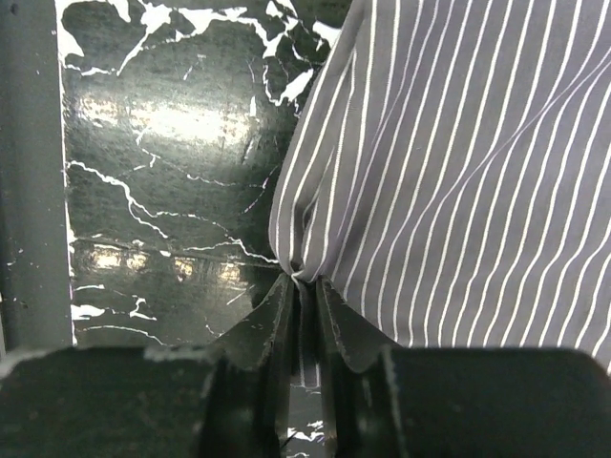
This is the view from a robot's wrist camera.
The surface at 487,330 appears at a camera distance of 157 mm.
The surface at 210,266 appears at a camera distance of 148 mm.
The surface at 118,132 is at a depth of 128 mm.
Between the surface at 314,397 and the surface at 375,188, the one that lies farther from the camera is the surface at 314,397.
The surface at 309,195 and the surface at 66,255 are 100 mm apart.
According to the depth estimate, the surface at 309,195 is 136 mm from the camera.
